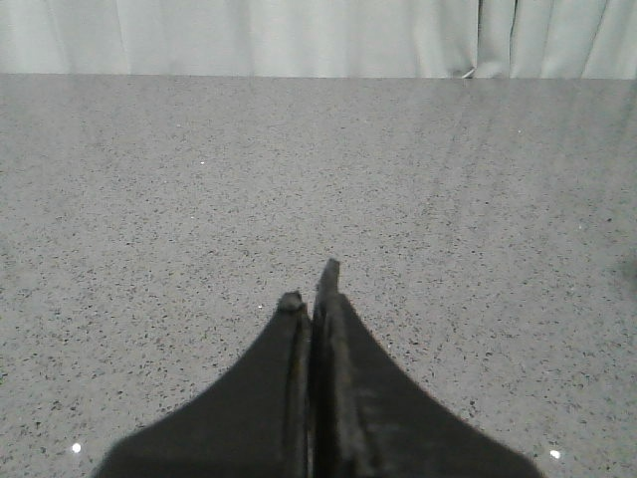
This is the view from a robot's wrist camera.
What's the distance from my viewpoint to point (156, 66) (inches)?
About 28.8 in
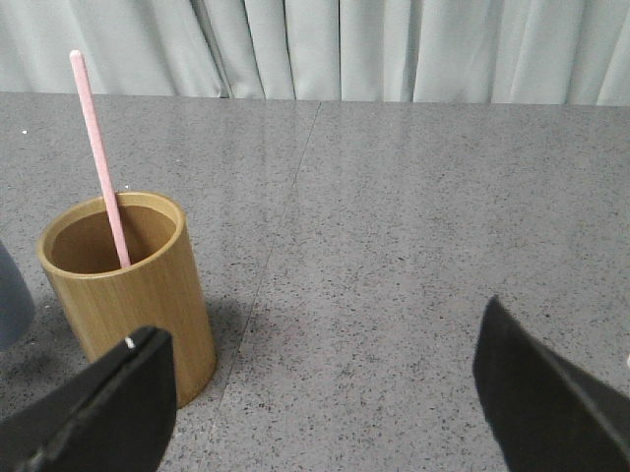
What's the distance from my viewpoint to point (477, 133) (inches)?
About 25.2 in
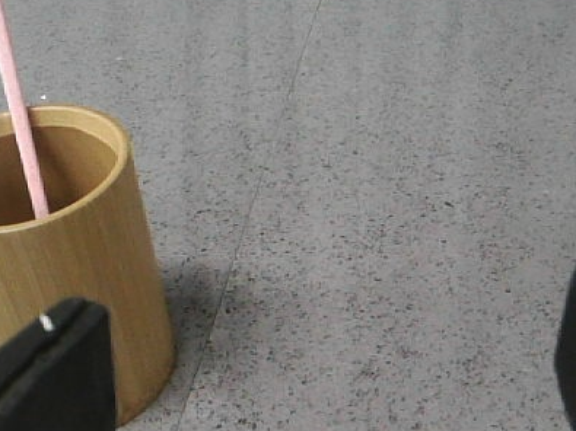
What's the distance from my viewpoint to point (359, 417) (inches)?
About 13.5 in
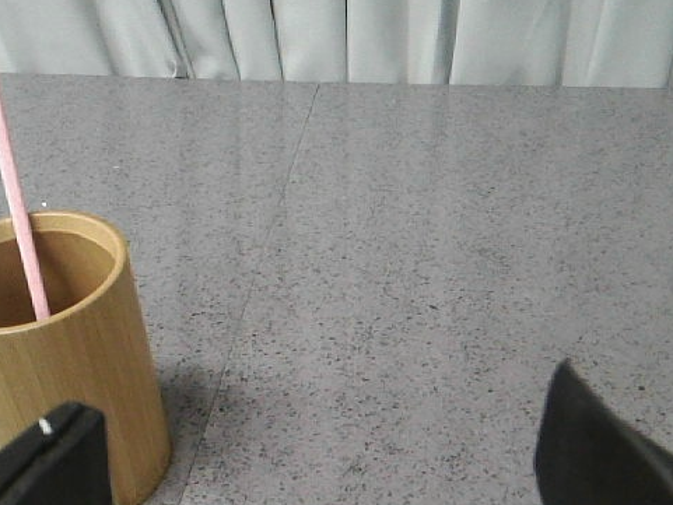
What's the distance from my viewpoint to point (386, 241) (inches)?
About 20.1 in
